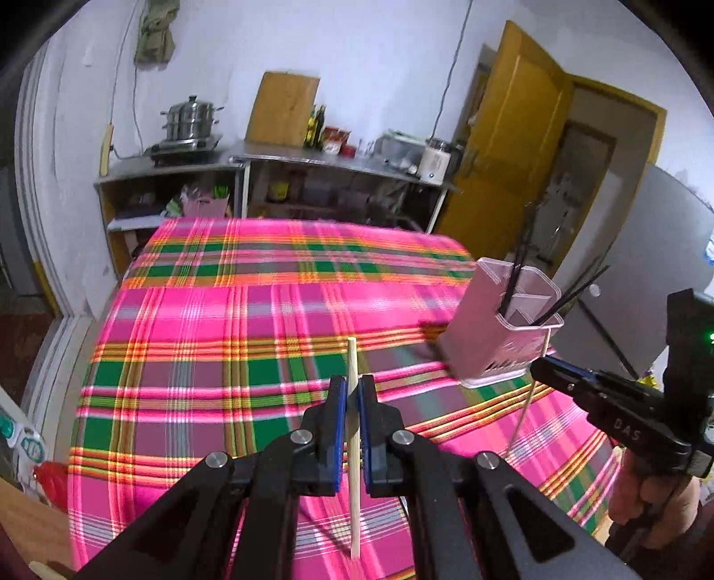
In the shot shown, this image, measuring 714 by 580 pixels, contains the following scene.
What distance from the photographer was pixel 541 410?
1.072 ft

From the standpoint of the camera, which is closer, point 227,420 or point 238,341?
point 227,420

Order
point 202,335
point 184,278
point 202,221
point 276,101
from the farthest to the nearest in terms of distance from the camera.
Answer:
point 276,101 > point 202,221 > point 184,278 > point 202,335

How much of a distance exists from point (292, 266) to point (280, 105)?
1.267 meters

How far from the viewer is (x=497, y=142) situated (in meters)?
1.247

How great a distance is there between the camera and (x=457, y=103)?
134.8 centimetres

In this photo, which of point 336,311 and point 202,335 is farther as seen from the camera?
point 336,311

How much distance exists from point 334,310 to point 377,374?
0.377 ft

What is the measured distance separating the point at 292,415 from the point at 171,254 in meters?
0.357

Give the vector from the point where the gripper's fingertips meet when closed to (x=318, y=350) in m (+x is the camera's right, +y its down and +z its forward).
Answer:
(-0.043, 0.011, 0.197)

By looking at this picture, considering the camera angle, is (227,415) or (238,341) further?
(238,341)

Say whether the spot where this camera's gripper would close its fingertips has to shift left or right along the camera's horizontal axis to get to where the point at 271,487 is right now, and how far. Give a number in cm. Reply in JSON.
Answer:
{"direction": "left", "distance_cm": 2.0}

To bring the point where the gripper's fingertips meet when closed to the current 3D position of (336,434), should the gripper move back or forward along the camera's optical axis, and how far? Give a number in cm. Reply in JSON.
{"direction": "back", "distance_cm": 5.2}

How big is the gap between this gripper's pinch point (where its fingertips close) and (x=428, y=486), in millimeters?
78

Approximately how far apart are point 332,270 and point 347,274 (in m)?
0.026

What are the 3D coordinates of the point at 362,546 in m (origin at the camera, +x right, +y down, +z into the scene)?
(0.007, 0.202, 0.172)

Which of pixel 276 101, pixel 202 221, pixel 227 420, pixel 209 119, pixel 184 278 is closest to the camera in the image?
pixel 227 420

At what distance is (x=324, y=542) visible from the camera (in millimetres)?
169

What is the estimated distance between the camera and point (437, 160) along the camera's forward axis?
3.901 feet

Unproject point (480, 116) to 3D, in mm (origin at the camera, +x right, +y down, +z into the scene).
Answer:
(705, -1091, 1122)

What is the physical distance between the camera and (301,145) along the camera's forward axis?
4.215ft

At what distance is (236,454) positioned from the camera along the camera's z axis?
21.0cm

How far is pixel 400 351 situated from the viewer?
0.357 metres

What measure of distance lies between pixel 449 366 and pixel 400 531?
228mm

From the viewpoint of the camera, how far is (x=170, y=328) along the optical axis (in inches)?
11.35

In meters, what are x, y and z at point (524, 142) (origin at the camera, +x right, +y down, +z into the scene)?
(1.112, -1.110, 1.274)

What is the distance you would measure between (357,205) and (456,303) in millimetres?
1266
